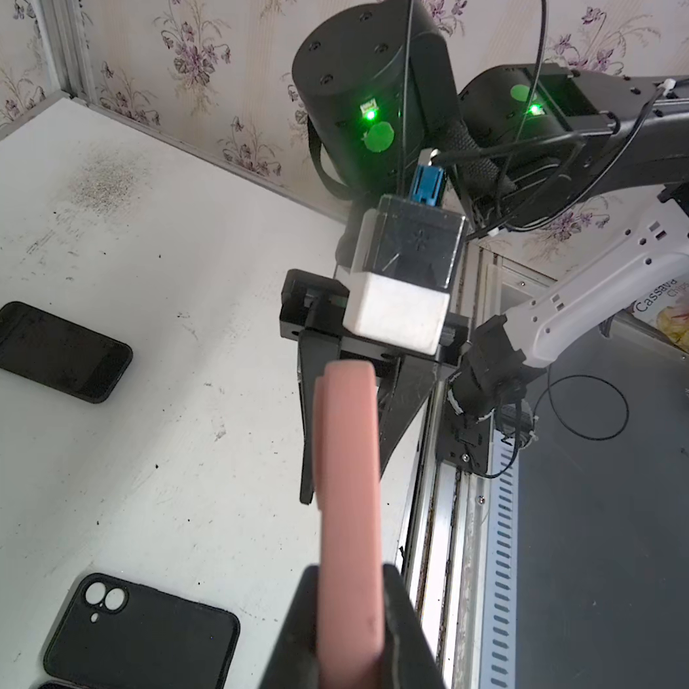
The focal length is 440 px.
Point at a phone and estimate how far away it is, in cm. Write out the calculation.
Location: (31, 344)
Edge pixels: (38, 383), (63, 319)
Apparent size = √((63 − 38)² + (383 − 319)²) = 69 px
True size ≈ 7.4 cm
Distance from the camera = focal length × true size ÷ apparent size = 440 × 7.4 ÷ 69 = 47.2 cm
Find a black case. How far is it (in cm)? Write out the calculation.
Location: (154, 651)
Edge pixels: (61, 620), (227, 670)
Apparent size = √((227 − 61)² + (670 − 620)²) = 173 px
True size ≈ 15.0 cm
Distance from the camera = focal length × true size ÷ apparent size = 440 × 15.0 ÷ 173 = 38.2 cm
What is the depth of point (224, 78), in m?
0.73
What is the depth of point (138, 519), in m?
0.44
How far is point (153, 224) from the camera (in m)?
0.65
